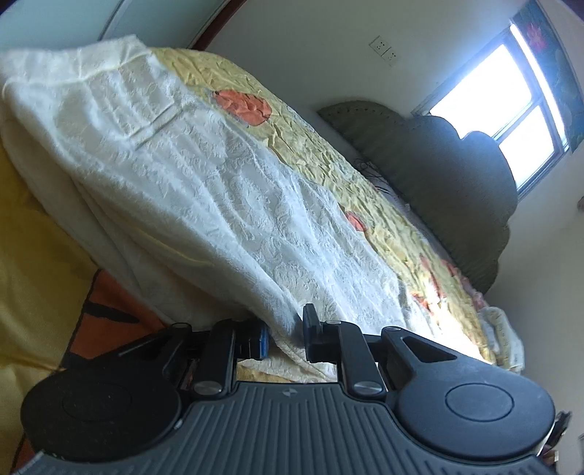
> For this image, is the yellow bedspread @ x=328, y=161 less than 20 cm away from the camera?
No
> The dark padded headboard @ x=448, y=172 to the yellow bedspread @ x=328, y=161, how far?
It comes to 138.5 cm.
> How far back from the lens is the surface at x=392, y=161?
The camera is 150.3 cm from the surface at x=392, y=161.
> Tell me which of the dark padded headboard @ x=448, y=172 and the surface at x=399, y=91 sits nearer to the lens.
Should be the surface at x=399, y=91.
